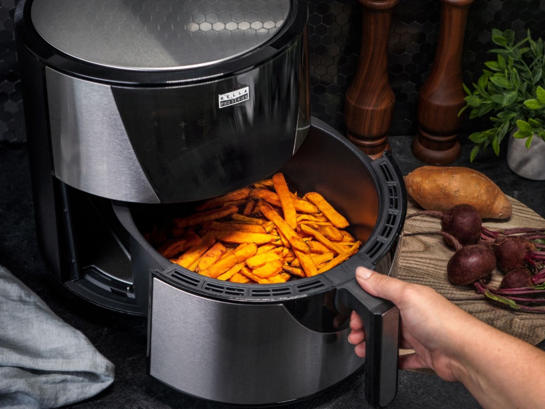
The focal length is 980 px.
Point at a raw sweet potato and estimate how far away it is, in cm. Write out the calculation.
Location: (457, 190)
Edges: (405, 178), (510, 204)
Apparent span = √((510 - 405)² + (204 - 178)²) = 108 px
True span ≈ 11.9 cm
Distance from the camera = focal length × true span / apparent span = 980 × 11.9 / 108 = 108.0 cm
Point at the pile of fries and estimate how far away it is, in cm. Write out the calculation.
Location: (259, 235)
Edges: (147, 240), (360, 241)
Apparent span = √((360 - 147)² + (241 - 240)²) = 213 px
True span ≈ 21.1 cm
Distance from the camera = focal length × true span / apparent span = 980 × 21.1 / 213 = 97.1 cm
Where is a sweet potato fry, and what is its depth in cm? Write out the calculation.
Location: (243, 236)
Edges: (209, 231), (279, 239)
Apparent span = √((279 - 209)² + (239 - 231)²) = 70 px
True span ≈ 6.9 cm
Distance from the camera = focal length × true span / apparent span = 980 × 6.9 / 70 = 96.6 cm
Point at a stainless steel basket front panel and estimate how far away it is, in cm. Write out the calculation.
Location: (240, 349)
Edges: (150, 332), (356, 368)
Apparent span = √((356 - 150)² + (368 - 332)²) = 209 px
True span ≈ 18.4 cm
Distance from the camera = focal length × true span / apparent span = 980 × 18.4 / 209 = 86.3 cm
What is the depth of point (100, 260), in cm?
99.7
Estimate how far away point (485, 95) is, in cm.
109.3
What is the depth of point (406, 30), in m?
1.167
